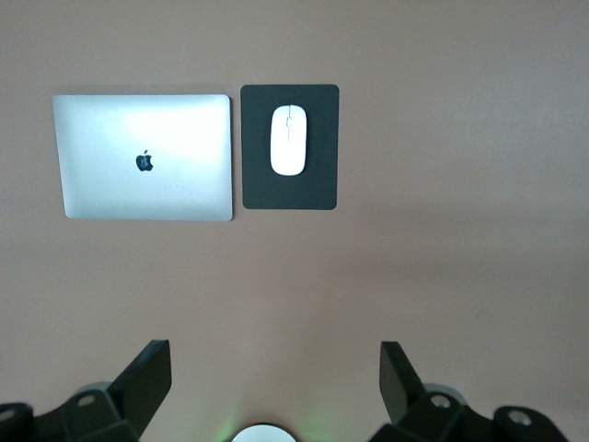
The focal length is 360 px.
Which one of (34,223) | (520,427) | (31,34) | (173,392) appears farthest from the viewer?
(173,392)

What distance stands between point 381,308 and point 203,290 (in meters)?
0.330

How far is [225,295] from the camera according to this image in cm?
66.0

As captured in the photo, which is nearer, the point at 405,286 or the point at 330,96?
the point at 330,96

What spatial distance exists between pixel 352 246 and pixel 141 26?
50.9 cm

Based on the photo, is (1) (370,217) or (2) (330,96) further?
(1) (370,217)

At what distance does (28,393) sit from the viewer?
2.334 feet

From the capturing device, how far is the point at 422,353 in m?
0.672

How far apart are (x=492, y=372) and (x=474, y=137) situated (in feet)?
1.452

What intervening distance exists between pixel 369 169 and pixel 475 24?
281 millimetres

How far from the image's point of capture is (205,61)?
0.584 metres

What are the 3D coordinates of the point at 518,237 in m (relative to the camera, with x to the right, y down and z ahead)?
(0.391, 0.021, 0.626)

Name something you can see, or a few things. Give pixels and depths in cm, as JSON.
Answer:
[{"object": "white mouse", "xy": [290, 141], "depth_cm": 58.9}, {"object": "shut silver laptop", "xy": [143, 157], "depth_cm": 61.1}]

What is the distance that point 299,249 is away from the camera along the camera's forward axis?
0.640 meters

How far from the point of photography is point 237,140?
60.5cm

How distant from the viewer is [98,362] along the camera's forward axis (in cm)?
69.5

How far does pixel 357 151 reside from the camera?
60.6 cm

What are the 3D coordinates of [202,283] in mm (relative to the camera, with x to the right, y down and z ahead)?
(-174, 107, 657)
